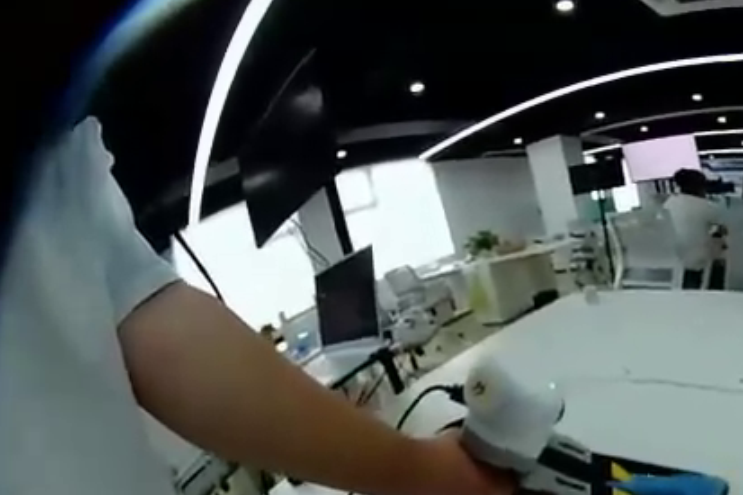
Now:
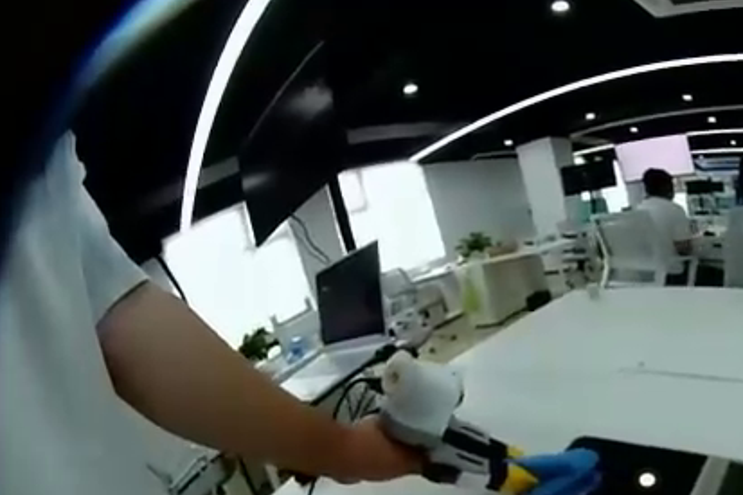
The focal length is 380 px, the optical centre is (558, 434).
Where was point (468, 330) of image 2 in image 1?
[475, 328]
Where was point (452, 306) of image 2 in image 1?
[460, 304]
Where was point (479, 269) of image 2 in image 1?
[486, 267]
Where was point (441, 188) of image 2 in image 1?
[451, 185]
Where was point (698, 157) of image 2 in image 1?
[708, 157]
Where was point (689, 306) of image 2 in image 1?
[689, 311]
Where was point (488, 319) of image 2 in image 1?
[495, 317]
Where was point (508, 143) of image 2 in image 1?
[517, 141]
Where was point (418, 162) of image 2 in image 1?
[427, 160]
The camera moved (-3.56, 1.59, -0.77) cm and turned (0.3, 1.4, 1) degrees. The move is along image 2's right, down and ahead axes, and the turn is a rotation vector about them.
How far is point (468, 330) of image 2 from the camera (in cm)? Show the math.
Match in image 1: (475, 328)
Lens distortion: small
Without the rotation = (475, 328) rotated by (-0.3, -1.4, -1) degrees = (464, 331)
Disparity in x = 464 − 468 = -4 px, too small to triangulate
Depth ≈ 414.7 cm
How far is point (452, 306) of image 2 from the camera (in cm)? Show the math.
Match in image 1: (460, 304)
Lens distortion: too large to triangulate
Depth ≈ 457.5 cm
